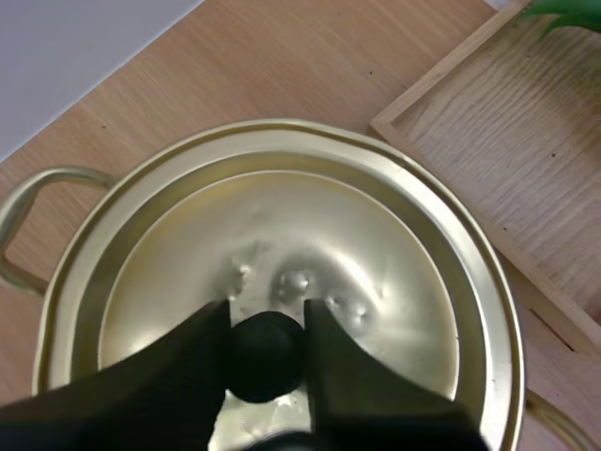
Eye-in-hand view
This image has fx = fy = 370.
> I need to know which is nearer the camera, the black knob at 268,355 or the point at 85,388.
[A] the black knob at 268,355
[B] the point at 85,388
B
> Are the camera and the point at 115,225 separated by more than 20 centimetres?
[A] Yes
[B] No
B
> Note to self: check how much farther the point at 384,36 is from the camera than the point at 37,181.
[A] 5.2 centimetres
[B] 10.2 centimetres
[C] 2.7 centimetres
B
> Is it the case that the point at 100,221 is closer to the camera than the point at 8,339?
[A] Yes
[B] No
A
> At what distance from the camera does the point at 538,396 appear?
[A] 18.6 centimetres
[B] 11.3 centimetres
A
> how far between the point at 100,221 and the black knob at 268,355
[A] 8.3 centimetres
[B] 3.8 centimetres
A
